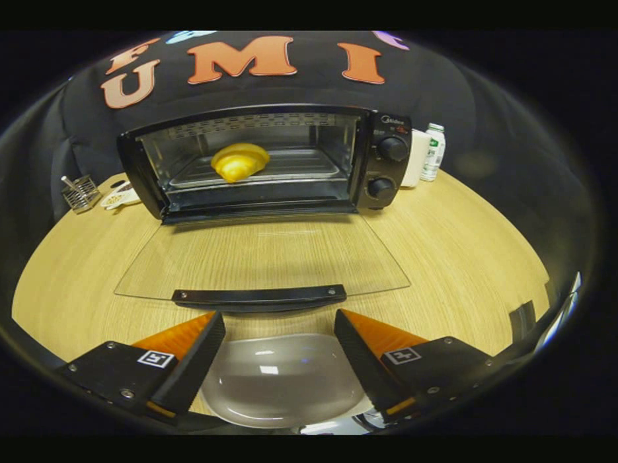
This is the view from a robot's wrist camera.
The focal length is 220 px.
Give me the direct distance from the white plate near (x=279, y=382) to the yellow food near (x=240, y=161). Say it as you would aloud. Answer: two hundred eighty millimetres
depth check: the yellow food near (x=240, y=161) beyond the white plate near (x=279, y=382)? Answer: yes
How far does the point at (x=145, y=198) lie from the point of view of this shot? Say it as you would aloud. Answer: two hundred forty-seven millimetres
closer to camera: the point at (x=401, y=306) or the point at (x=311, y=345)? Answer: the point at (x=311, y=345)
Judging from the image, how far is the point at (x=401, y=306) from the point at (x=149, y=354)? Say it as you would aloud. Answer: two hundred thirty-three millimetres
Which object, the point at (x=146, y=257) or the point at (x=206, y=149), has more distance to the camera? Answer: the point at (x=206, y=149)
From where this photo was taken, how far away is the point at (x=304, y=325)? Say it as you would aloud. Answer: one hundred ninety-one millimetres
